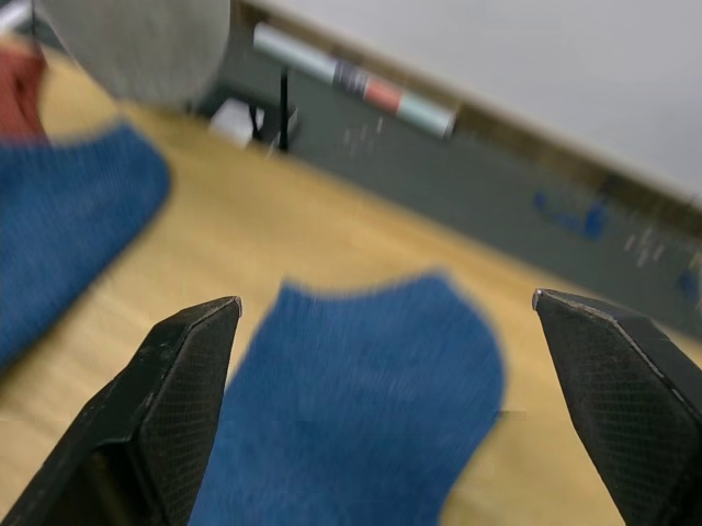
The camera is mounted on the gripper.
The point at (411, 471) — depth? Reply in plain English.
Answer:
139 mm, roughly.
distance camera the point at (151, 129)
Reply in plain English.
Answer:
The depth is 207 mm.
distance camera the point at (339, 335)
Reply in plain English.
Answer:
Depth: 157 mm.
In this picture, how far from the camera is the point at (295, 419)? Reply in plain English.
Answer:
I'd estimate 143 mm.
What's the depth to the point at (357, 444)? Reply in plain English.
Answer:
Its depth is about 140 mm.
